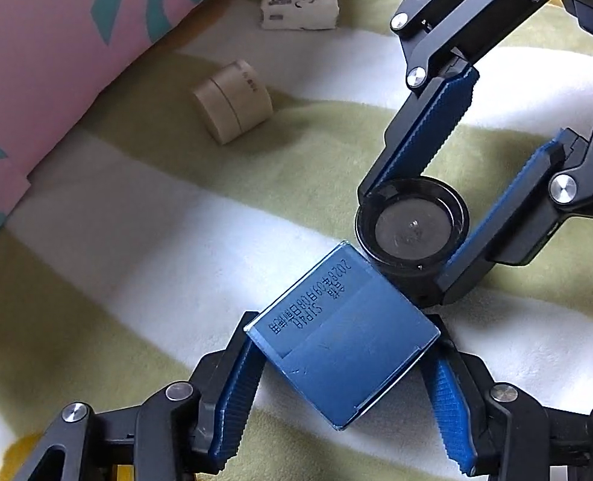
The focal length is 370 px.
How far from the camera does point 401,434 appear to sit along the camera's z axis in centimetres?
10.6

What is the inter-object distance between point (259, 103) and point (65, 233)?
0.109m

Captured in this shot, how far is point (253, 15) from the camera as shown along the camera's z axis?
0.209 metres

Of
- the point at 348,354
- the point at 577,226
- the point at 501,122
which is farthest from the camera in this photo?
the point at 501,122

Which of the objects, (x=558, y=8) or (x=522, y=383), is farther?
(x=558, y=8)

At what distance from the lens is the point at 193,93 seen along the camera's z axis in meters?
0.155

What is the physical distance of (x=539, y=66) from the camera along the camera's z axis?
149 mm

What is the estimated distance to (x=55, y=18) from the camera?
0.403 feet

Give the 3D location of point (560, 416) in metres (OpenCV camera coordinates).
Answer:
(0.057, 0.041, 0.060)

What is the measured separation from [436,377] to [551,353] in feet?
0.168

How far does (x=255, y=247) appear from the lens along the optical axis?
144 millimetres

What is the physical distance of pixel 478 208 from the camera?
13.3 cm

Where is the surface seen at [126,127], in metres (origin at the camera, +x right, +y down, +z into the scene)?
(-0.091, -0.058, 0.175)

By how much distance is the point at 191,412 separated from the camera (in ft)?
0.244

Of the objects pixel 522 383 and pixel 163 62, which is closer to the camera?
pixel 522 383

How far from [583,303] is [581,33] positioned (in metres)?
0.171

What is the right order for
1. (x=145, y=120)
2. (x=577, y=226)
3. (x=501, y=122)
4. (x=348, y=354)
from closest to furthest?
1. (x=348, y=354)
2. (x=577, y=226)
3. (x=501, y=122)
4. (x=145, y=120)

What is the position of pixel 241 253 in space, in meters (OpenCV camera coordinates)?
(-0.021, 0.005, 0.144)

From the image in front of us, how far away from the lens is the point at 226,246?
0.146 meters

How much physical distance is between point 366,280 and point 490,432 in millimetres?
49

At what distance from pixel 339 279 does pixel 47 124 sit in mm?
162

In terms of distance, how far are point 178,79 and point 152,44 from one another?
0.101 ft

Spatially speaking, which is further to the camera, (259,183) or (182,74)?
(182,74)
